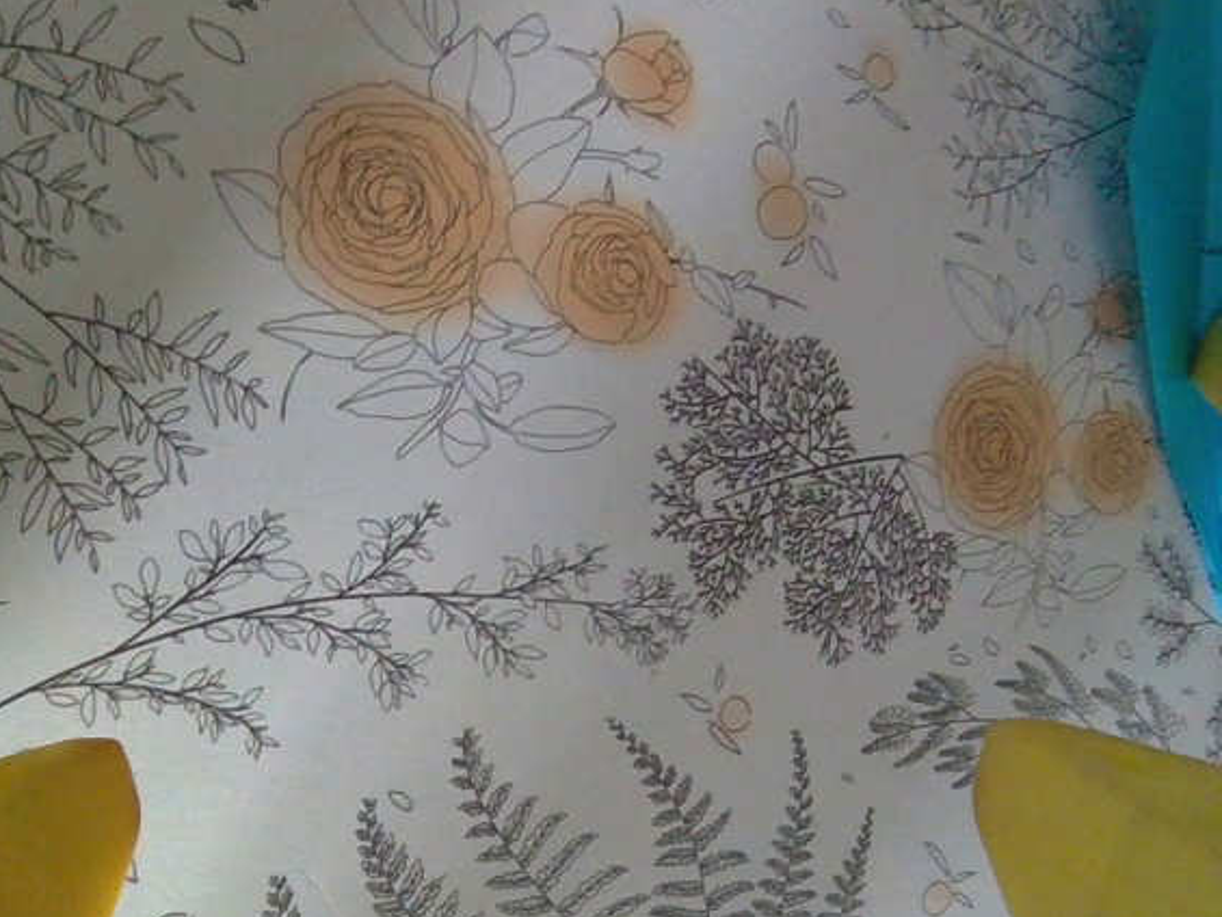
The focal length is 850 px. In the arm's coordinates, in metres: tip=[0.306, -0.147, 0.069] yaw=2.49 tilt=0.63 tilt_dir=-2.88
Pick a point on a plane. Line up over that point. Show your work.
Plane: at (1179, 202)
Spot straight below the gripper: (420, 673)
Gap right in the picture ≈ 0.188 m
Gap up in the picture ≈ 0.100 m
Picture right, in the arm's axes = (cos(yaw), sin(yaw)) = (cos(2.49), sin(2.49)) = (-0.795, 0.606)
Picture up, in the arm's axes = (-sin(yaw), cos(yaw)) = (-0.606, -0.795)
Move = gap right · picture right + gap up · picture up = 0.188 · (-0.795, 0.606) + 0.100 · (-0.606, -0.795) = (-0.210, 0.034) m
New position = tip + move = (0.306, -0.147) + (-0.210, 0.034) = (0.096, -0.113) m
Distance to move = √((-0.210)² + 0.034²) = 0.213 m
Lined up before moving (within 0.02 m)? 0.213 ≥ 0.02, so no
